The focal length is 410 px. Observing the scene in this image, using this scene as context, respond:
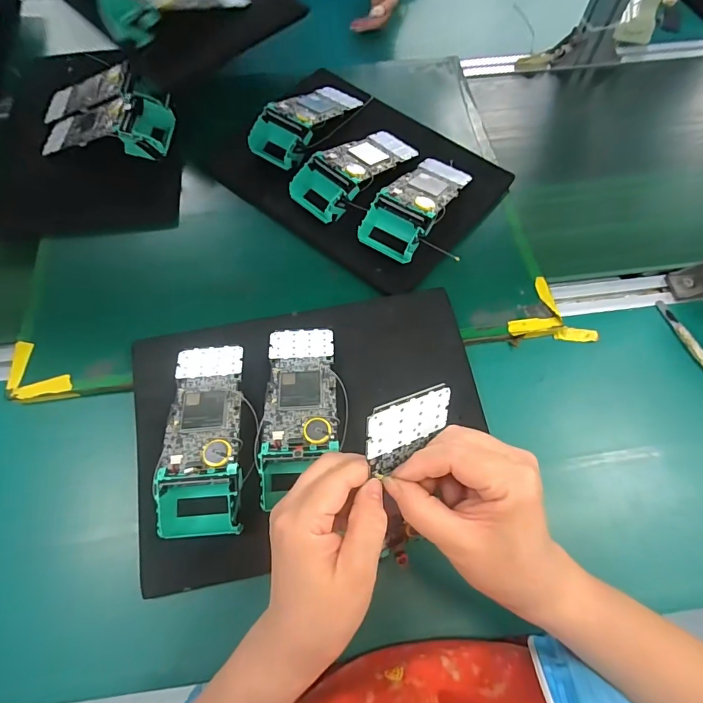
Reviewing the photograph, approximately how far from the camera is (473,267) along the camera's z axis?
48.9 cm

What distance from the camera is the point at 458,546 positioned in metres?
0.239

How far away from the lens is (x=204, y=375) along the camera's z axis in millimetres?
412

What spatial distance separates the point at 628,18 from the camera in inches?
28.17

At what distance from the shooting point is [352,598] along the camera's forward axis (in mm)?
232

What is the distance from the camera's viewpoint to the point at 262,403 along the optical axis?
389 millimetres

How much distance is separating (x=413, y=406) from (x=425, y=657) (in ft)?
0.618

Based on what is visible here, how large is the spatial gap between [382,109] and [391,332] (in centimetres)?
36.5

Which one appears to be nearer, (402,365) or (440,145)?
(402,365)

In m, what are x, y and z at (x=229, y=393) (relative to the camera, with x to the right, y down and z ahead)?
(-0.118, 0.040, 0.398)

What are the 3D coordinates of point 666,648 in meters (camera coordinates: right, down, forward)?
(0.208, 0.196, 0.270)

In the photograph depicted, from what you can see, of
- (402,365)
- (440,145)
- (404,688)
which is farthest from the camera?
(440,145)

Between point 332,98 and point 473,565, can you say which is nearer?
point 473,565

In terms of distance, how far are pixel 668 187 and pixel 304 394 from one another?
60.09 inches

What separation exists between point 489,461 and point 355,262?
0.313 meters

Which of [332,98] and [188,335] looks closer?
[188,335]

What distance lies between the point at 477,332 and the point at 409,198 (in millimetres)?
171

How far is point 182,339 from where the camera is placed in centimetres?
44.3

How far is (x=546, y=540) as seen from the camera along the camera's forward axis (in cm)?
23.9

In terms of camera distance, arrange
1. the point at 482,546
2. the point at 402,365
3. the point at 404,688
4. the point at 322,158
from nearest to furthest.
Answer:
the point at 482,546, the point at 404,688, the point at 402,365, the point at 322,158

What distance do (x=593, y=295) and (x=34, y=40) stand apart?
3.629 ft

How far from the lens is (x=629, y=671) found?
0.258 metres

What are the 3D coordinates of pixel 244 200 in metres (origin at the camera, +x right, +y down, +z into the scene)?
(-0.140, -0.198, 0.536)
